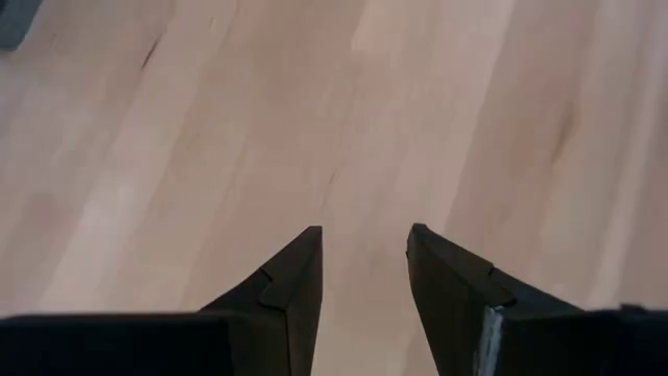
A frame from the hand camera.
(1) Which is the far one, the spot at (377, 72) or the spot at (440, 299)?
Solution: Looking at the spot at (377, 72) and the spot at (440, 299), the one further back is the spot at (377, 72).
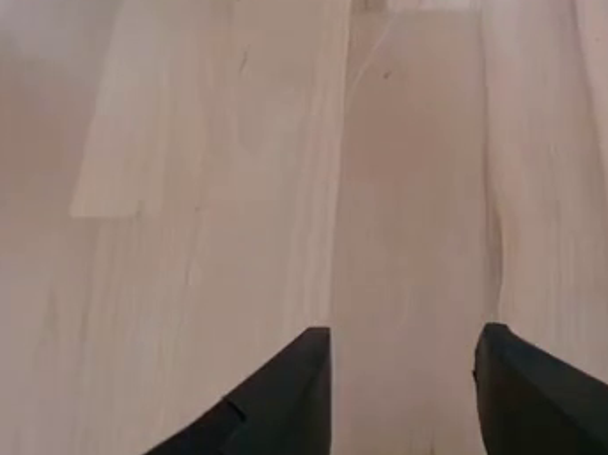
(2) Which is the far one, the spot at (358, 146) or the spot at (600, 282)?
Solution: Looking at the spot at (358, 146) and the spot at (600, 282), the one further back is the spot at (358, 146).
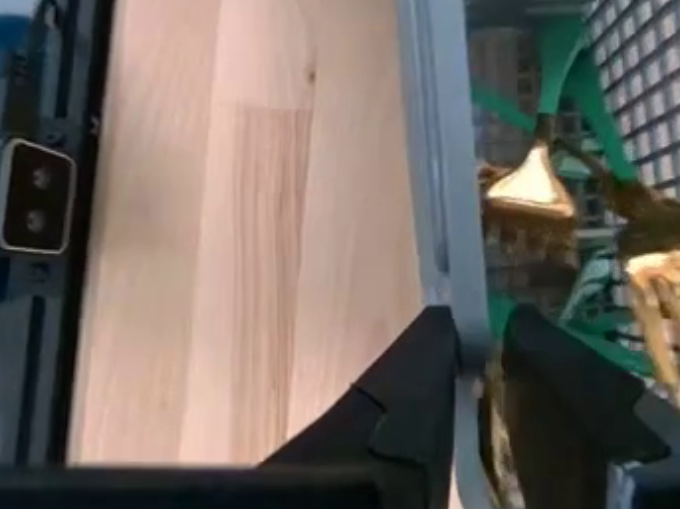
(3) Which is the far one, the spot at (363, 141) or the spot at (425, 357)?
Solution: Looking at the spot at (363, 141) and the spot at (425, 357), the one further back is the spot at (363, 141).
